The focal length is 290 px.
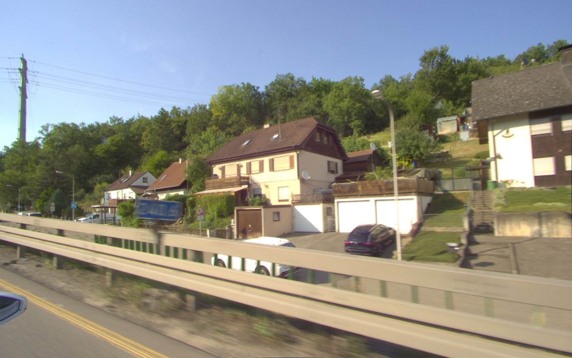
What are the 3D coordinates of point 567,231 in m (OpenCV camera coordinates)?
(13.79, 2.21, 14.37)

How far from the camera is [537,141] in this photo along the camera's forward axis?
2166cm

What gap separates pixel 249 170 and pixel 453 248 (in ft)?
68.8

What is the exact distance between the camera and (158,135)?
7419cm

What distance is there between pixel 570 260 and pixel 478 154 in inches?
994

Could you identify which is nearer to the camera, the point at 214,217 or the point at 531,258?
the point at 531,258

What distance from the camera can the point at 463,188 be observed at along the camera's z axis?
23.3 metres

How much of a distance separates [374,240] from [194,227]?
16.5m

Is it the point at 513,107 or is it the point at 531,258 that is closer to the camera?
the point at 531,258

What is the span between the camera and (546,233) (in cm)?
1477

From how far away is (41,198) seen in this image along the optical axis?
2064 inches

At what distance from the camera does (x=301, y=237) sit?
72.4 feet

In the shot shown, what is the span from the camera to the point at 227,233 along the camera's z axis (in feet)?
77.8

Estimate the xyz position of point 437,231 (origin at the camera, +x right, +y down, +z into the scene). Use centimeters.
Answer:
(901, 271, 1747)

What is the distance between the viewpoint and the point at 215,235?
78.8 ft

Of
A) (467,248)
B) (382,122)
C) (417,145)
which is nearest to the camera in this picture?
(467,248)

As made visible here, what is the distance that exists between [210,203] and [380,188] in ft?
50.0

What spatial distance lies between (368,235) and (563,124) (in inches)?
692

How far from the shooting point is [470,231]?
1680 cm

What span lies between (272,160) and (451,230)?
1624 centimetres

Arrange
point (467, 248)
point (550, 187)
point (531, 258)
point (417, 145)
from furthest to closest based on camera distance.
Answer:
point (417, 145), point (550, 187), point (467, 248), point (531, 258)

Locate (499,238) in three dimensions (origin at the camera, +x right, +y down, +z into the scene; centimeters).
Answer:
(1128, 276, 1548)

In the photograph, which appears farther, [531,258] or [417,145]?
[417,145]
